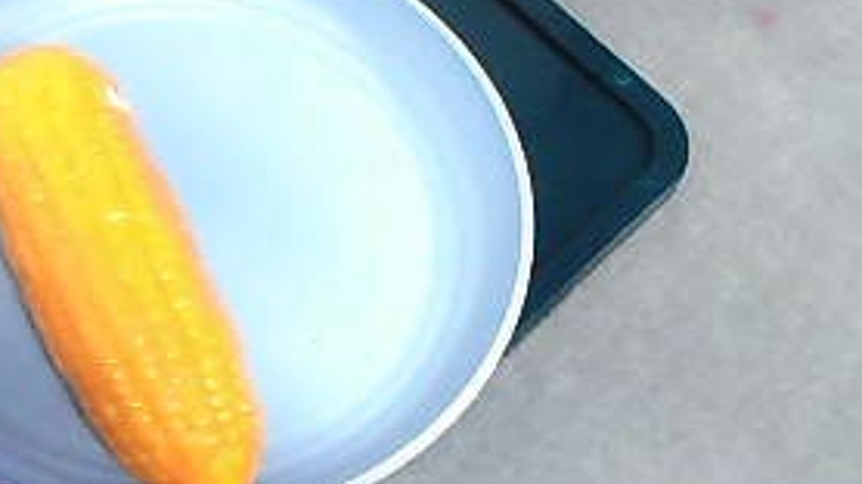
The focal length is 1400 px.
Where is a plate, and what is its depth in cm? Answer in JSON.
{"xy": [333, 144], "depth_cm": 45.6}
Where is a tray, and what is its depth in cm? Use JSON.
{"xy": [603, 138], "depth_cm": 48.5}
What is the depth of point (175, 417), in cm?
36.4
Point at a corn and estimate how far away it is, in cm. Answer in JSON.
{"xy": [100, 246], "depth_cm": 37.8}
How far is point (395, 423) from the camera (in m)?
0.403
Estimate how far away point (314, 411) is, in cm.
40.9
